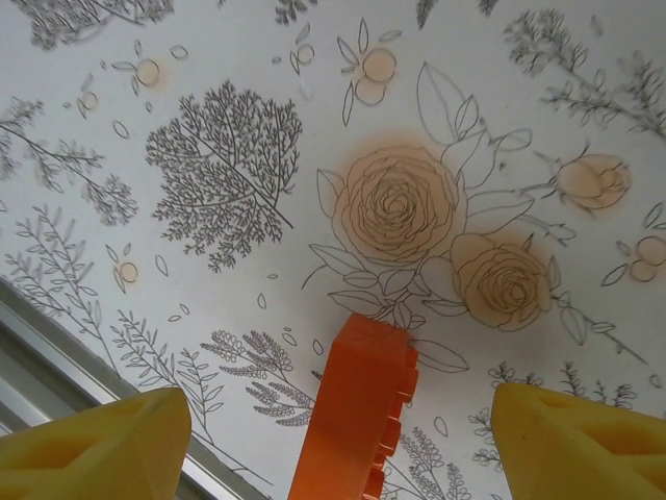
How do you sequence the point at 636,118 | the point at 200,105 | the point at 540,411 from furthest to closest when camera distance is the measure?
the point at 200,105 > the point at 636,118 > the point at 540,411

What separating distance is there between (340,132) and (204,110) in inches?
1.92

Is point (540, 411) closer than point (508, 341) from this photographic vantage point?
Yes

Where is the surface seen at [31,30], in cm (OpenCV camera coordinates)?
(-11.3, -8.1, 15.0)

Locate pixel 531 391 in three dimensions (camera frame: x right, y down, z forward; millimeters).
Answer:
(41, 29, 84)

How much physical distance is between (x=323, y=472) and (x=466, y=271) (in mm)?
71

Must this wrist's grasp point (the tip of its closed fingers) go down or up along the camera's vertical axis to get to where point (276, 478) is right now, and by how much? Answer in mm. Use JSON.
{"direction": "down", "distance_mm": 46}

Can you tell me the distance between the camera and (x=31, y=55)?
0.15m

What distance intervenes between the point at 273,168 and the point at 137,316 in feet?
0.25

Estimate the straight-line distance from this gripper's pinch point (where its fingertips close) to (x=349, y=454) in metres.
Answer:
0.02

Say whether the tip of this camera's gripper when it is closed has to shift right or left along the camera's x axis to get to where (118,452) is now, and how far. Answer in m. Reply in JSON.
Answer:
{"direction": "left", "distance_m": 0.036}

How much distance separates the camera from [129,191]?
0.15m

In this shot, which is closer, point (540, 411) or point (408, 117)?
point (540, 411)

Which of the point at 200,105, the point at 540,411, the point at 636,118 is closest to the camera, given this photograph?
the point at 540,411

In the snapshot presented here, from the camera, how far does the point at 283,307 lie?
13.9 centimetres

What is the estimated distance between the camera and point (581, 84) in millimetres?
116

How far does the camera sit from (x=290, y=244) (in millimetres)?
137

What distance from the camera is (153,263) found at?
14.7 cm

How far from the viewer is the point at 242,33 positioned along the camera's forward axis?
135mm

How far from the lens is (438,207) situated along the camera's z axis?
12.7 cm

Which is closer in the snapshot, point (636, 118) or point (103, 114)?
point (636, 118)

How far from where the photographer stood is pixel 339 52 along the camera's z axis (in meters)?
0.13

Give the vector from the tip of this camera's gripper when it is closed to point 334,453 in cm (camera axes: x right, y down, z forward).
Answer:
(-0.2, 1.8, 1.2)

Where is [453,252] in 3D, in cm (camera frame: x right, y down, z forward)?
(3.7, 0.1, 12.7)

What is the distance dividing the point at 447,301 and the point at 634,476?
0.244 feet

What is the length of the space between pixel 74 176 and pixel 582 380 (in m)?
0.19

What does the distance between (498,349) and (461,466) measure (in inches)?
1.60
